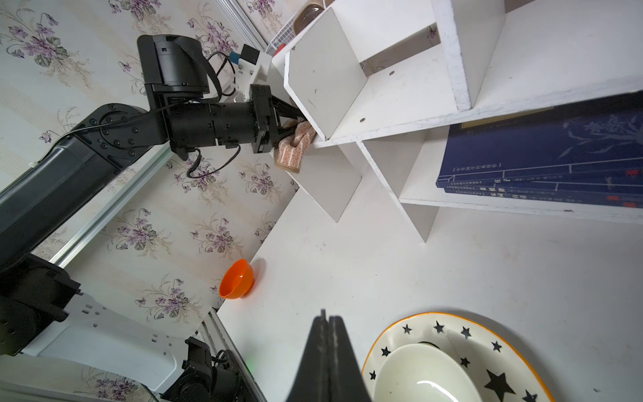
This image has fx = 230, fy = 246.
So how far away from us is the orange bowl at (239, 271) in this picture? The orange bowl at (239, 271) sits about 69 centimetres away.
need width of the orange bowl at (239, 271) 11 centimetres, roughly.
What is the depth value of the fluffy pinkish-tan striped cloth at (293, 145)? I'd estimate 36 centimetres.
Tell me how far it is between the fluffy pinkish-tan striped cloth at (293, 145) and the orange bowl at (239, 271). Around 49 centimetres, point to point.
